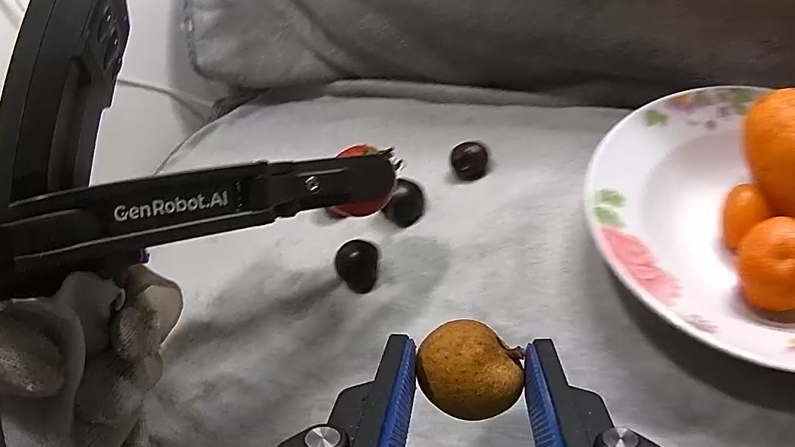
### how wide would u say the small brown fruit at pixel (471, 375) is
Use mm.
30 mm

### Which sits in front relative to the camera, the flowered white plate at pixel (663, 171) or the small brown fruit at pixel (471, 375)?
The small brown fruit

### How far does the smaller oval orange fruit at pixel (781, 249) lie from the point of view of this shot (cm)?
14.4 cm

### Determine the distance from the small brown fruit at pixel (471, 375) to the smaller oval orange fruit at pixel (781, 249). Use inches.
4.9 in

